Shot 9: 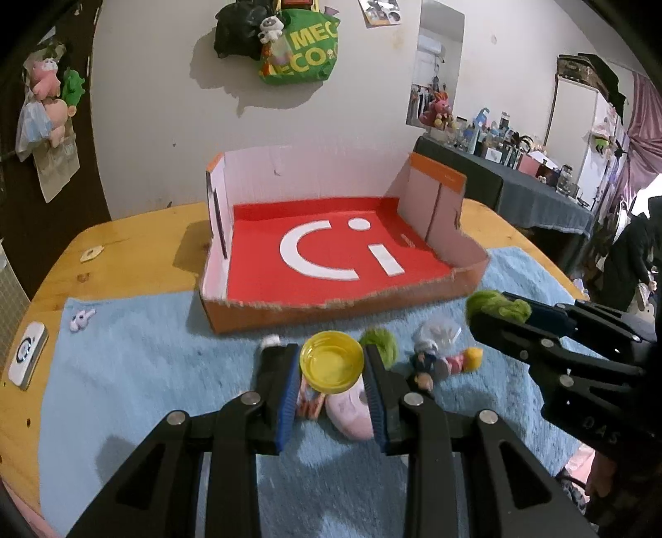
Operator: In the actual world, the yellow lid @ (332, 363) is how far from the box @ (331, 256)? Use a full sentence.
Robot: Going straight from the yellow lid @ (332, 363) to the box @ (331, 256) covers 19.3 centimeters.
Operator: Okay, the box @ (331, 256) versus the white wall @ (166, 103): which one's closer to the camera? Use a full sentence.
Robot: Of the white wall @ (166, 103) and the box @ (331, 256), the one nearer the lens is the box.
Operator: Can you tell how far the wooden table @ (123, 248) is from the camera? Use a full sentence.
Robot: The camera depth at the wooden table @ (123, 248) is 29.6 centimeters.
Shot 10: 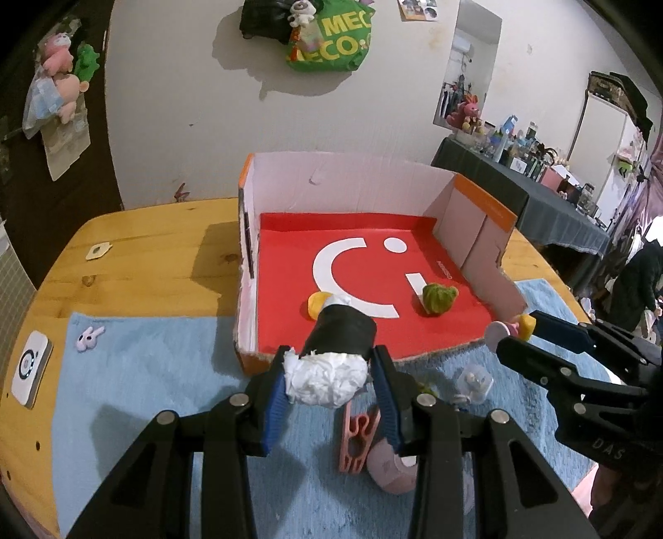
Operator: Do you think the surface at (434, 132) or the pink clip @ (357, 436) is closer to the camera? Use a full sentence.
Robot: Looking at the surface at (434, 132) and the pink clip @ (357, 436), what sits nearer the lens is the pink clip @ (357, 436).
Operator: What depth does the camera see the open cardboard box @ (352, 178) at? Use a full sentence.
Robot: Along the camera's viewing axis, the open cardboard box @ (352, 178) is 29.6 centimeters out.
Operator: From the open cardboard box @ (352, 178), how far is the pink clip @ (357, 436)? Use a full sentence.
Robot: The pink clip @ (357, 436) lies at a distance from the open cardboard box @ (352, 178) of about 27.8 centimeters.
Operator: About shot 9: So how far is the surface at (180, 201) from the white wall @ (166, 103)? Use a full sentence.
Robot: Going straight from the surface at (180, 201) to the white wall @ (166, 103) covers 56.0 centimeters.
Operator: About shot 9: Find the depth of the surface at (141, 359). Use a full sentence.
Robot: The distance from the camera to the surface at (141, 359) is 16.9 centimeters.
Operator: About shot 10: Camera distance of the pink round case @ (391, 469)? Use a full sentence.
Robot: The distance between the lens and the pink round case @ (391, 469) is 13.0 centimeters.
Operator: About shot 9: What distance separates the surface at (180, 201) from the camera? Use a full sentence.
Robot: The estimated depth of the surface at (180, 201) from the camera is 115.2 centimeters.
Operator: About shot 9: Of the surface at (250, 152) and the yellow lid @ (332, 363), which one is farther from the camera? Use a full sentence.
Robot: Comparing the yellow lid @ (332, 363) with the surface at (250, 152), the object at greater depth is the surface at (250, 152).
